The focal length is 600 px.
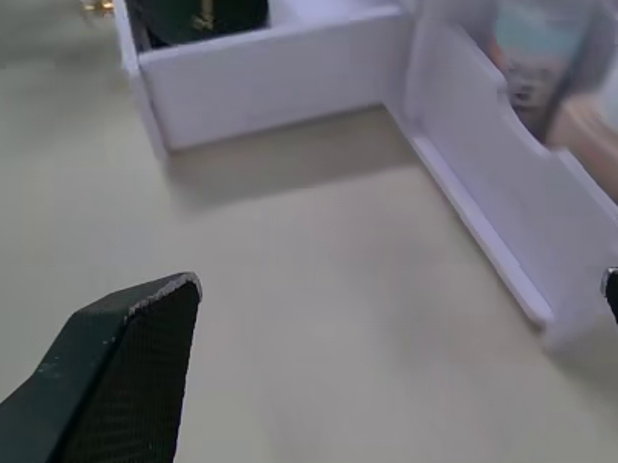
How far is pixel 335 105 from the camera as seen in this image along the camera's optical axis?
0.26m

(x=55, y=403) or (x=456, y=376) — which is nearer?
(x=55, y=403)

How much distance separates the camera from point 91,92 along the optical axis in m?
0.28

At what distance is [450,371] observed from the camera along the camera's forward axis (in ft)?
0.68

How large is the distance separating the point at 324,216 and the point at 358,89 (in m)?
0.06

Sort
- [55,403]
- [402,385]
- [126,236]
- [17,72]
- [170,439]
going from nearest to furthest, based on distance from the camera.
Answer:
[55,403], [170,439], [402,385], [126,236], [17,72]

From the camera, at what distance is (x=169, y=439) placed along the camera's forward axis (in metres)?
0.09

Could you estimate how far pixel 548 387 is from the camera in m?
0.21

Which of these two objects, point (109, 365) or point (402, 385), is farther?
point (402, 385)

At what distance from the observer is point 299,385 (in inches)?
8.02

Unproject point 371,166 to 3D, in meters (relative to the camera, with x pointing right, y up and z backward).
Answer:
(0.028, 0.028, -0.262)

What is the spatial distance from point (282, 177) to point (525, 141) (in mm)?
102

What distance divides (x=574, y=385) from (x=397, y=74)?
0.14 m

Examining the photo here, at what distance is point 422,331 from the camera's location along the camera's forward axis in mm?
217

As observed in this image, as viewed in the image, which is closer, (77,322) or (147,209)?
(77,322)

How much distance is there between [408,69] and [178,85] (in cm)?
9.0

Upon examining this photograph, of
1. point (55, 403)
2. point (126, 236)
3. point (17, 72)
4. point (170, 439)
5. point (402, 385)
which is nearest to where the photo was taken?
point (55, 403)

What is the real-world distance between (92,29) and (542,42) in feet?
0.72

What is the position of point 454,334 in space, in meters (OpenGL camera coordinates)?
(0.053, -0.038, -0.217)

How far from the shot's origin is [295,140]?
0.882 feet

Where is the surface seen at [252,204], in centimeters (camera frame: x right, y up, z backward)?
(-2.3, 1.1, -24.8)

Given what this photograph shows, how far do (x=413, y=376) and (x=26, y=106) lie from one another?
20.5cm

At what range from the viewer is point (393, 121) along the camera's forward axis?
0.28m
